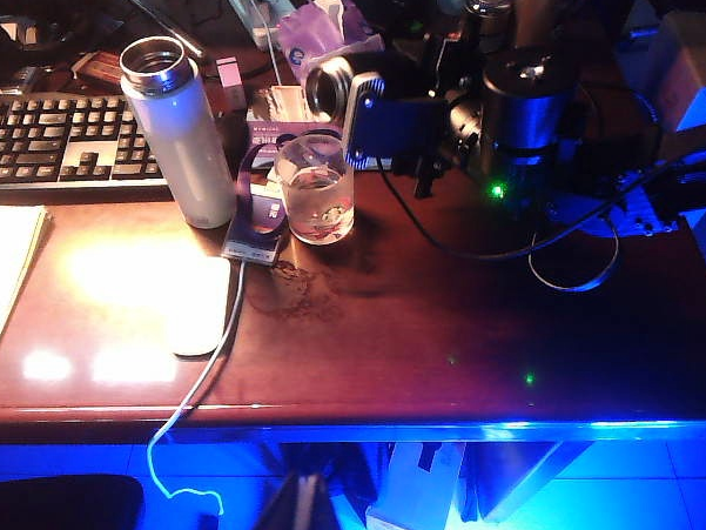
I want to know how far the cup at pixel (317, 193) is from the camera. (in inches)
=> 20.1in.
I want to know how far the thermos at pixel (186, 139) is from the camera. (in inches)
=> 19.4in.
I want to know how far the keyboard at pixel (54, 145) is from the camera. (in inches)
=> 25.3in.
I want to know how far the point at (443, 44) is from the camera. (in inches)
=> 17.2in.
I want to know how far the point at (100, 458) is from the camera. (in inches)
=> 50.6in.
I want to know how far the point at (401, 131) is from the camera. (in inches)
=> 17.5in.
